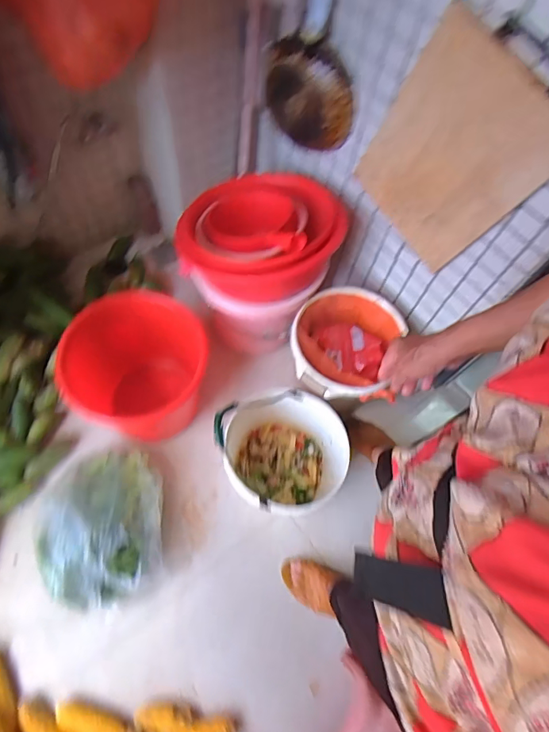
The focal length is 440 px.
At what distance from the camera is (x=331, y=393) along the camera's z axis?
1012 millimetres

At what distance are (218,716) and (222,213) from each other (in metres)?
1.11

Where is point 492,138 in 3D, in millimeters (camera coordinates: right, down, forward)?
(324, -342, 672)

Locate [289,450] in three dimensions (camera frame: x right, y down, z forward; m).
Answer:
(0.034, 0.217, 1.174)

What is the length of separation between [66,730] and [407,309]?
1176 mm

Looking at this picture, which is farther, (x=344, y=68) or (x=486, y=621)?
(x=344, y=68)

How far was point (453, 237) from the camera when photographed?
34.39 inches

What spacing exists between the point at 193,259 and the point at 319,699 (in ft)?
3.30

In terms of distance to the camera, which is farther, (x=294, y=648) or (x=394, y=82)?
(x=294, y=648)

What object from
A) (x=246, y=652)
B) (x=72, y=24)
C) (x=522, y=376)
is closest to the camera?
(x=522, y=376)

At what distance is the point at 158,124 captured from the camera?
1045mm

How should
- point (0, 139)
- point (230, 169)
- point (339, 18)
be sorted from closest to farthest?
point (339, 18), point (0, 139), point (230, 169)

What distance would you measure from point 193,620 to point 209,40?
1.29 m

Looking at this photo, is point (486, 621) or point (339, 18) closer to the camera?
point (486, 621)

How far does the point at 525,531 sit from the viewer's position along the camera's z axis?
0.651ft

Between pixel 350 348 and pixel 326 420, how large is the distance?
9.18 inches

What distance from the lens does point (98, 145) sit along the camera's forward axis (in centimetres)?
115.7

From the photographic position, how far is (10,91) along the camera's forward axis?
2.872ft

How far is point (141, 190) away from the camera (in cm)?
136.6

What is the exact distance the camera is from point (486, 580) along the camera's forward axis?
8.21 inches

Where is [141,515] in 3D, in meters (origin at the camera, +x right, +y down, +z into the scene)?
(-0.311, 0.344, 1.026)

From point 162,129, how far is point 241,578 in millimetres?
1142

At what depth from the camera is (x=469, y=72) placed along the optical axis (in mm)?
638
